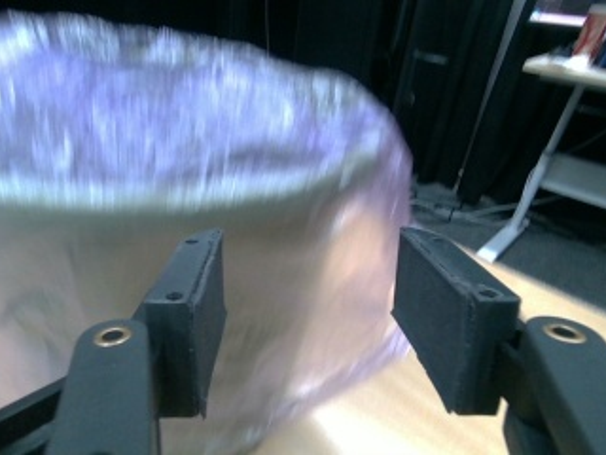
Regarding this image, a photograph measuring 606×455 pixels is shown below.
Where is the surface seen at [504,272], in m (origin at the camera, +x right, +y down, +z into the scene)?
(0.217, 0.048, 0.461)

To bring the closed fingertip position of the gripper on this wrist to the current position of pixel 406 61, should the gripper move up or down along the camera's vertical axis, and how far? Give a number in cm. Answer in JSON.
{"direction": "up", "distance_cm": 59.4}

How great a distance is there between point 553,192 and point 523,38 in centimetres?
65.9

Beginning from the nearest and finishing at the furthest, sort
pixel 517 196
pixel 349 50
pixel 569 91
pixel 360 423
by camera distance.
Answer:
pixel 360 423 → pixel 349 50 → pixel 569 91 → pixel 517 196

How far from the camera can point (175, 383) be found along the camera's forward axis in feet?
0.233

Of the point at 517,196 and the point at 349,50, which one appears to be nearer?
the point at 349,50

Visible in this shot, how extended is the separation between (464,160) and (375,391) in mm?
1986

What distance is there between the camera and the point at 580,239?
190.4 cm

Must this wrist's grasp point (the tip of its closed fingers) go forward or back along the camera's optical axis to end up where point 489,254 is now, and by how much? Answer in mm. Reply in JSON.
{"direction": "forward", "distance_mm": 1551}

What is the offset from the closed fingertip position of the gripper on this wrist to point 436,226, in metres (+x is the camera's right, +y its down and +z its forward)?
(0.584, -0.011, 1.750)

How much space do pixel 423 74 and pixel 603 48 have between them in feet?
1.697

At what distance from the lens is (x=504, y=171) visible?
6.572 feet

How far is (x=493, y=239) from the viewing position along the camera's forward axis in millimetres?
1765

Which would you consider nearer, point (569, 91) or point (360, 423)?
point (360, 423)

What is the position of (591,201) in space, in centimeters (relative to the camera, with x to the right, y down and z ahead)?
(111.0, -9.9, 166.2)

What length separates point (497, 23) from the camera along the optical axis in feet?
5.950

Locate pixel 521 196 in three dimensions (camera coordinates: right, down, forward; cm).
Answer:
(91.7, -13.2, 179.8)

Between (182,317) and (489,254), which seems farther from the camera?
(489,254)

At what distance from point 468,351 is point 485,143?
210.0cm

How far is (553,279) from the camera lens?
1.625 m

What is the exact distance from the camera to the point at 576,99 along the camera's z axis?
1.545 m

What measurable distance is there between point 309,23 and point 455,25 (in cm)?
78.4

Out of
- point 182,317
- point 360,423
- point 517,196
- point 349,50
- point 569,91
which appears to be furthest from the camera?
point 517,196

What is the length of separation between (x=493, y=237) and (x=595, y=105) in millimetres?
615

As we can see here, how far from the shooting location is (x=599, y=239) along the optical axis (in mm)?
1869

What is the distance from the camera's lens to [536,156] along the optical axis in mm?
1862

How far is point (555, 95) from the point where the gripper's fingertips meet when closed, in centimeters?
201.6
